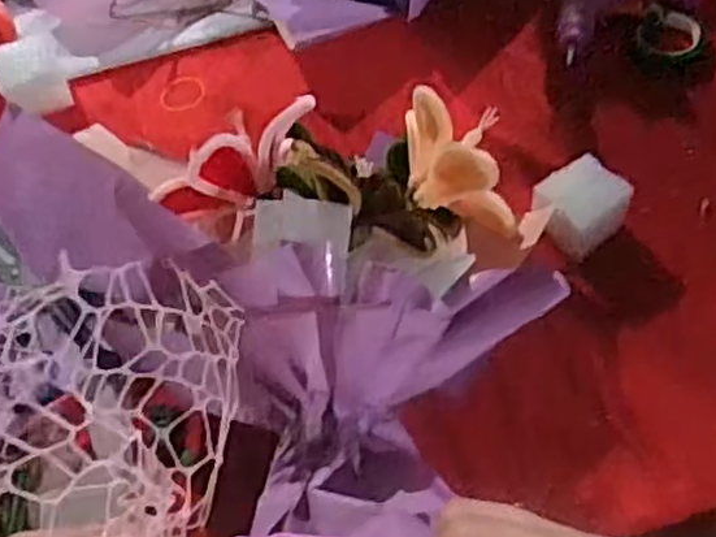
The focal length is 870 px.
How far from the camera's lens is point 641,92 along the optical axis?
26.64 inches

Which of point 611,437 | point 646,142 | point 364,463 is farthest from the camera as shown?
point 646,142

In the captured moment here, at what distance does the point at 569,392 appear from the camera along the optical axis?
1.841ft

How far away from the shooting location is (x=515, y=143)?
2.111 feet

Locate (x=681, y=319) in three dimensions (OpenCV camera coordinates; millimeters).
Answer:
(217, 34, 579)

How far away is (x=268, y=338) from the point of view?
1.520 feet

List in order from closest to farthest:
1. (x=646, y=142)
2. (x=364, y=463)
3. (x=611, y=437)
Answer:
(x=364, y=463) → (x=611, y=437) → (x=646, y=142)

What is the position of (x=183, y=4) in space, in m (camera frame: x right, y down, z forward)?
(-0.155, -0.236, 0.790)

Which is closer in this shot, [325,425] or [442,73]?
[325,425]

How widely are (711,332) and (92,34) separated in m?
0.57

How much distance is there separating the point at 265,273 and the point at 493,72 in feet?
1.04

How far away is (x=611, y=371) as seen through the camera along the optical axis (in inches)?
22.24

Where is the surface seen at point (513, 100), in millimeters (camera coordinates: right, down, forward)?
(121, -130, 675)

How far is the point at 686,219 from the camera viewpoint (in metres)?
0.63

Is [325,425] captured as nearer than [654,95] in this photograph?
Yes

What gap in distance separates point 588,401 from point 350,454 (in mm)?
174

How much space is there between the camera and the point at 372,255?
1.788 ft

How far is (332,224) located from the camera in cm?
50.6

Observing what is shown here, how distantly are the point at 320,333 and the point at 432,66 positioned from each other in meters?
0.32

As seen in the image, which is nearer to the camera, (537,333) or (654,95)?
(537,333)

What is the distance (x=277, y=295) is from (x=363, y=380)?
6.6 cm

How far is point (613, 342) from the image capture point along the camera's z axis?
576 mm

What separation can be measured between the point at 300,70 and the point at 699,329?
0.37m
